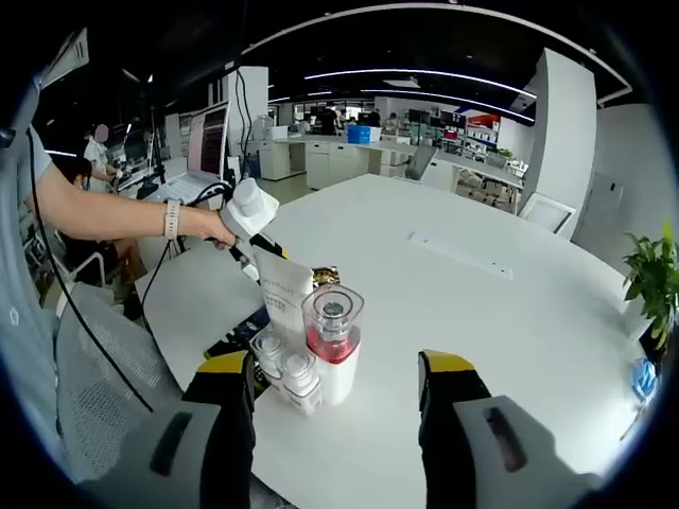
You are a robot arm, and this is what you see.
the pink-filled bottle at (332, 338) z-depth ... 15.6 centimeters
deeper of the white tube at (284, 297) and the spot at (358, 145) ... The spot at (358, 145)
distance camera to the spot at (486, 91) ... 327.7 centimeters
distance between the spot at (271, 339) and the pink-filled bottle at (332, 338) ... 5.6 centimeters
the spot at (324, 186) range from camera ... 299.1 centimeters
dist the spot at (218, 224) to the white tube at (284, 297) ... 19.7 centimeters
